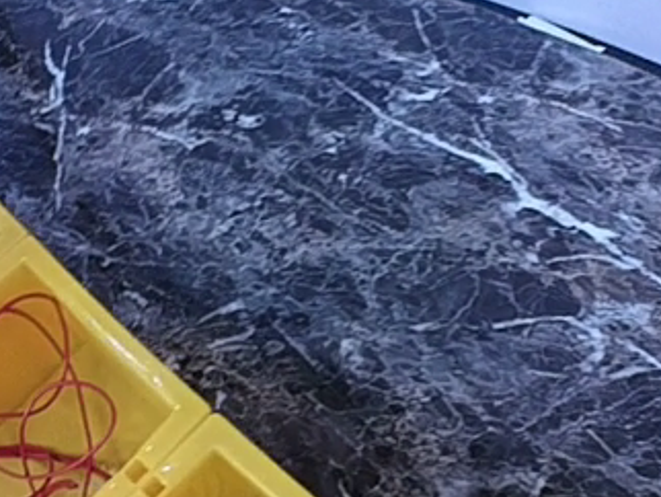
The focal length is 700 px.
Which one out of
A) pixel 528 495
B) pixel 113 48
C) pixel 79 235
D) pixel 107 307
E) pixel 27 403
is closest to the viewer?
pixel 528 495

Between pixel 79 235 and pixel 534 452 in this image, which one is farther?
pixel 79 235

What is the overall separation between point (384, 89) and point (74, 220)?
7.97 inches

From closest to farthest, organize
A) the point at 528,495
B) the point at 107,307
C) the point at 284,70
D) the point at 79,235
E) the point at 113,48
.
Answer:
the point at 528,495, the point at 107,307, the point at 79,235, the point at 284,70, the point at 113,48

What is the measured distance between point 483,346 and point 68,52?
35.8cm

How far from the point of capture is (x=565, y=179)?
1.249 ft

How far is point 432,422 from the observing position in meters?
0.309

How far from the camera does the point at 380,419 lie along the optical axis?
312 mm

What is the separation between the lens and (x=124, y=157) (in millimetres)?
414

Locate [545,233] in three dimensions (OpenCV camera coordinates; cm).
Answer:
(11.3, -0.9, 36.1)

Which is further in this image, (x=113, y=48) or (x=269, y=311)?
(x=113, y=48)

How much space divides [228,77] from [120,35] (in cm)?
10.4

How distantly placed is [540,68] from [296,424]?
0.899 feet

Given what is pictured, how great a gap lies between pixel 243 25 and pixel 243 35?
0.012m

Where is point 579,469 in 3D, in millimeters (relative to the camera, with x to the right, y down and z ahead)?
(111, 98, 290)

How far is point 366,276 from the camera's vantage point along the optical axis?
354 millimetres

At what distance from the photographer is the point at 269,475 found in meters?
0.223

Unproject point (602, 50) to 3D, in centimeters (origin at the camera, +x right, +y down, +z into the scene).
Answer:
(19.4, -14.4, 46.7)

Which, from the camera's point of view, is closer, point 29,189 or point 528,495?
point 528,495

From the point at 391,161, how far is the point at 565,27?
0.200m

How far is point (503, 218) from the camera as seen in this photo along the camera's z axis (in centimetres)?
36.8

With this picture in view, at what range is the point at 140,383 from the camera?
252 millimetres

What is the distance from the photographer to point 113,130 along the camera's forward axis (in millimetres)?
428
